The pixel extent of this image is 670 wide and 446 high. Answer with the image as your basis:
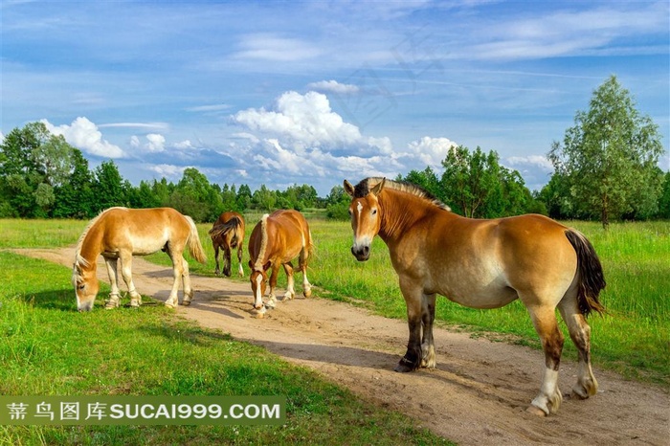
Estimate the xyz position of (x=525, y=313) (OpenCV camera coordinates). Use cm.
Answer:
(446, 211, 1056)

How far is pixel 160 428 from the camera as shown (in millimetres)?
4648

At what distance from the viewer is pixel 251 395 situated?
531 cm

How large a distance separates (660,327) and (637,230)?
2070 cm

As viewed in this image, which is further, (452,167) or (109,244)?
(452,167)

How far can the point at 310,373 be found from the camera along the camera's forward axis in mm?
6270

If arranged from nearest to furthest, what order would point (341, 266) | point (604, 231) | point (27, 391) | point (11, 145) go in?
point (27, 391) < point (341, 266) < point (604, 231) < point (11, 145)

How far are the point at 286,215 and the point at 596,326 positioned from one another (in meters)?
7.64

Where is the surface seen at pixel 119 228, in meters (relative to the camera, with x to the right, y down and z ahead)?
(-4.82, 0.12, 10.09)

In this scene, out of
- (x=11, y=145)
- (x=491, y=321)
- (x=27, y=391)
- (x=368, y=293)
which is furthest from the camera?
(x=11, y=145)

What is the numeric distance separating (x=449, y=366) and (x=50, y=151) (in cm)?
6866

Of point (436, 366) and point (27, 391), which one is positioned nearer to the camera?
point (27, 391)

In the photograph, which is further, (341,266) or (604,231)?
(604,231)

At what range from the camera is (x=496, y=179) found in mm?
41844

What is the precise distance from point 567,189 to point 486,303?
3098cm

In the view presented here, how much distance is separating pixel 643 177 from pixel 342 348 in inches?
1208

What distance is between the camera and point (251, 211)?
67062mm

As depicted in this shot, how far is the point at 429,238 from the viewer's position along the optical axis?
634 centimetres

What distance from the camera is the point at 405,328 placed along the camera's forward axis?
9.50 metres

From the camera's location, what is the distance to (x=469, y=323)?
32.0 ft

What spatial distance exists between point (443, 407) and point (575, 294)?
2.19 meters

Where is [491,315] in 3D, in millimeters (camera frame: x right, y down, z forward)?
(3661, 2161, 10586)

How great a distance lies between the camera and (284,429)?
4.61 metres
